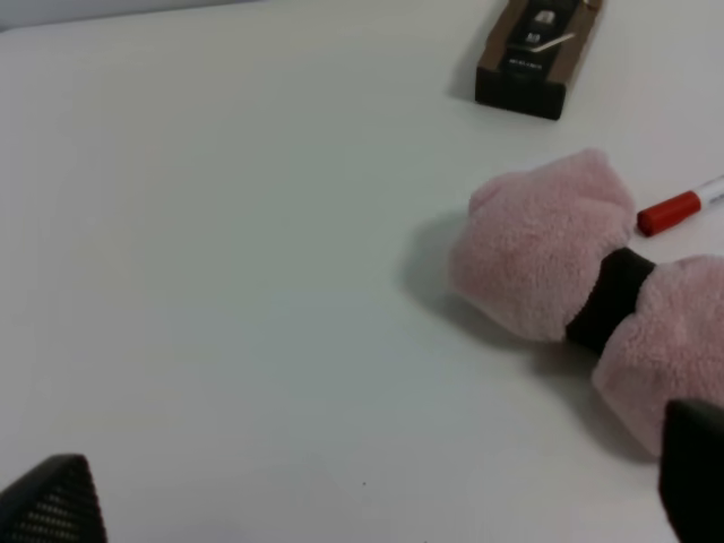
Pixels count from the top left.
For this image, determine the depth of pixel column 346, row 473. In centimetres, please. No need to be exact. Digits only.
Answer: 36
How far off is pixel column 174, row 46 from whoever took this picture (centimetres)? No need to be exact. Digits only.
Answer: 63
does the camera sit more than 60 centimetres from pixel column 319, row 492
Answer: No
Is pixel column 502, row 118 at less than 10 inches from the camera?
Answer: No
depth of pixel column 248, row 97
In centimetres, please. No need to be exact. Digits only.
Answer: 57
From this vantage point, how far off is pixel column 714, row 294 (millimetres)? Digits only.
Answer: 313
